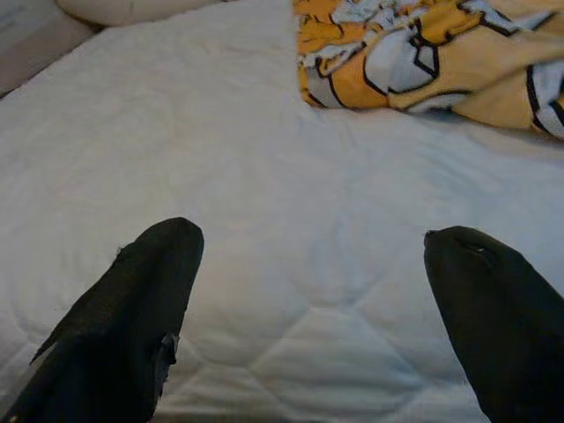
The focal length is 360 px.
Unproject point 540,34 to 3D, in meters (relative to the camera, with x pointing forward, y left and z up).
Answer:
(0.355, -0.253, 0.177)

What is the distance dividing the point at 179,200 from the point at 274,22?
2.026ft

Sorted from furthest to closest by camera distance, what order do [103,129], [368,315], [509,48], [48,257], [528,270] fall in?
1. [103,129]
2. [48,257]
3. [509,48]
4. [368,315]
5. [528,270]

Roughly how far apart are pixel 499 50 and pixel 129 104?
0.600 m

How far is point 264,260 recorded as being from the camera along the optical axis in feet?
1.111

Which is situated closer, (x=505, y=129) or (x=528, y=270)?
(x=528, y=270)

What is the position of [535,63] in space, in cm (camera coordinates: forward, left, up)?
(34.7, -24.2, 14.5)

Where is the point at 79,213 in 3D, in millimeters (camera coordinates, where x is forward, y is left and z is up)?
(447, 256, -1)

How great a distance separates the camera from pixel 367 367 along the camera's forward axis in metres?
0.301

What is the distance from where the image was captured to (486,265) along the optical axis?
75mm

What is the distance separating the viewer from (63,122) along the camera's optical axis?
2.228 feet

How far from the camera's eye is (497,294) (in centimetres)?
7.1

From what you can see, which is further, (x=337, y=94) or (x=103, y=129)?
(x=103, y=129)

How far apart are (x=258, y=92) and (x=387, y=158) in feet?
0.932

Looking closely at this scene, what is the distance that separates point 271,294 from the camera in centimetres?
32.1

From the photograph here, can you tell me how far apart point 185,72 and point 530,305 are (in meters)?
0.777

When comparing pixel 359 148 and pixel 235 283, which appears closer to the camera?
pixel 235 283

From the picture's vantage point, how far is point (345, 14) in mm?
756

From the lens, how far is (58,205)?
1.542ft

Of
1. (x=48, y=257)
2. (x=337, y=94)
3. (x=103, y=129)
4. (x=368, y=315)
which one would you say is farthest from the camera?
(x=103, y=129)

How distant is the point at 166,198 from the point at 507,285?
408 millimetres

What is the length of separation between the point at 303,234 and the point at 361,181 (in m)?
0.087

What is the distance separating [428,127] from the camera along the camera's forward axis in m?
0.412
